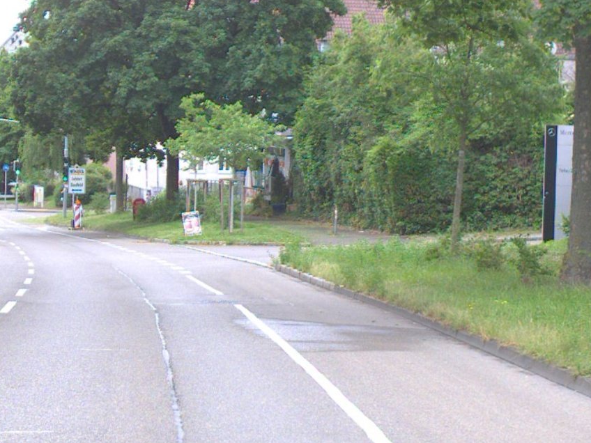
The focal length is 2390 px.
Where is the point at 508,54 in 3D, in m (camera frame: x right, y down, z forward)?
(3.57, -2.78, 40.28)

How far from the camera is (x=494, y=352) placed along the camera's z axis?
25.0m

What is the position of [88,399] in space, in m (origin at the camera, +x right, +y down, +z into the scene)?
(-1.59, 1.36, 18.33)

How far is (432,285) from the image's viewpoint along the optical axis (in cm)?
3563

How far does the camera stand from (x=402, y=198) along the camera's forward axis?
259ft

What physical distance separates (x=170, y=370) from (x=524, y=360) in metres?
3.82

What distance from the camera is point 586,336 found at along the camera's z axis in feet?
75.3

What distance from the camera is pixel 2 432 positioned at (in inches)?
621

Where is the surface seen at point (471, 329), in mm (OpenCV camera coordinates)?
(1995, 1218, 27187)

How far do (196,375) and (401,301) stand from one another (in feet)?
46.8

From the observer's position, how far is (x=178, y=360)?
22811 millimetres

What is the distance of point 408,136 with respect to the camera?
7749cm

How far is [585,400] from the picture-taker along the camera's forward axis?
19066 millimetres

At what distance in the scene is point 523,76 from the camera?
39.7 meters
